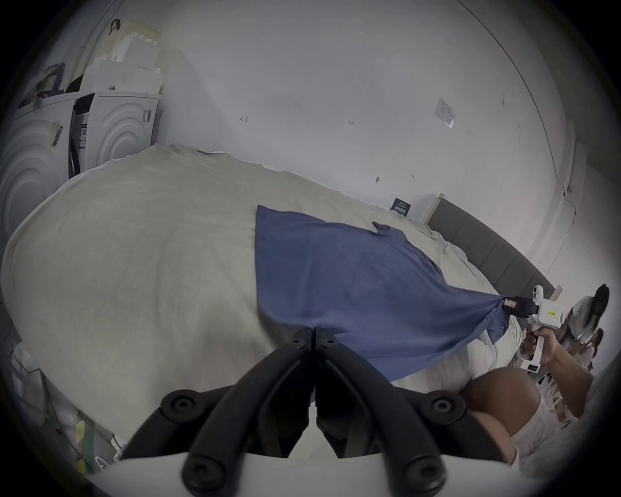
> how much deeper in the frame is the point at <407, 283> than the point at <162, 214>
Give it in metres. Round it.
0.11 m
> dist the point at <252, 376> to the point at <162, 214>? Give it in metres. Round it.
0.40 m
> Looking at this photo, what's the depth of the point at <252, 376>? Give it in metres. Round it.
0.06 m
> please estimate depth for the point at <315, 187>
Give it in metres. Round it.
0.89 m
